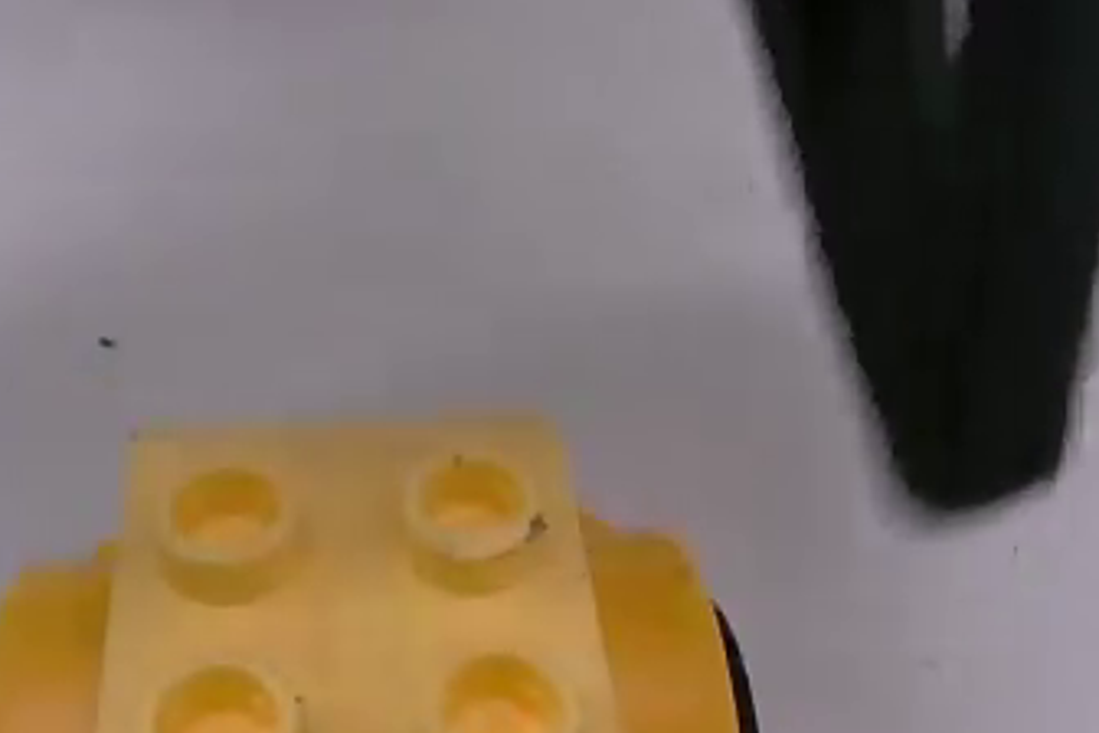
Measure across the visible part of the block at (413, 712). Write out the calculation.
Physical span ~ 3.2 cm
Endpoints: (97, 722), (617, 706)
Apparent span = sqrt((617 - 97)**2 + (722 - 706)**2) = 520 px
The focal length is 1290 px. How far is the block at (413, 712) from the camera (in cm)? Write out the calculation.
Distance from the camera = focal length * physical span / apparent span = 1290 * 3.2 / 520 = 7.9 cm
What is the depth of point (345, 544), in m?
0.087
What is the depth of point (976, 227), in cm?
7.8
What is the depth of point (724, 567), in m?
0.143
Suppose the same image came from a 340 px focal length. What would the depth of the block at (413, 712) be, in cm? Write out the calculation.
Distance from the camera = focal length * physical span / apparent span = 340 * 3.2 / 520 = 2.1 cm
